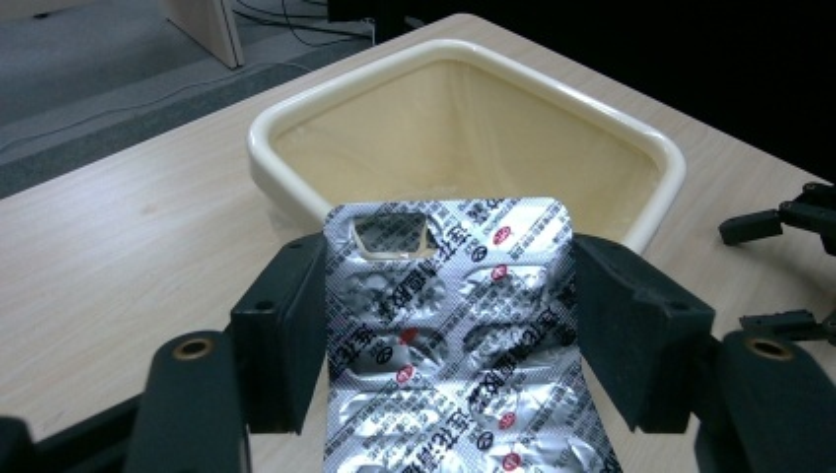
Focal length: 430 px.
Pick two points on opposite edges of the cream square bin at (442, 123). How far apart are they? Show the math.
True size ~ 19.2 cm
Opposite edges: (251, 127), (680, 154)
Size in the image = sqrt((680 - 251)**2 + (154 - 127)**2) = 430 px
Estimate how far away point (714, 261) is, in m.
0.35
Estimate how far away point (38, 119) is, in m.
1.41
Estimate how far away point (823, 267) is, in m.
0.36
